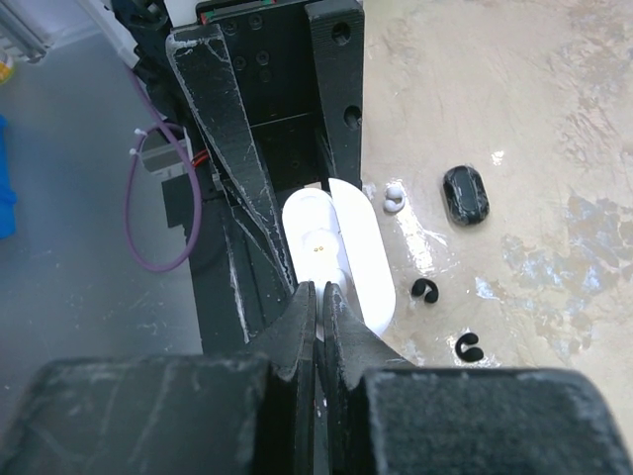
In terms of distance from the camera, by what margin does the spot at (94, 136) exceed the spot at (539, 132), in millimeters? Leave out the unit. 90
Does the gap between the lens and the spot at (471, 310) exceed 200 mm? yes
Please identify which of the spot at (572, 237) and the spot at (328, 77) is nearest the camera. spot at (328, 77)
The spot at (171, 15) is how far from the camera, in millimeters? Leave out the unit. 152
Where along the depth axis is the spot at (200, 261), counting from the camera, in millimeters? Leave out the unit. 434
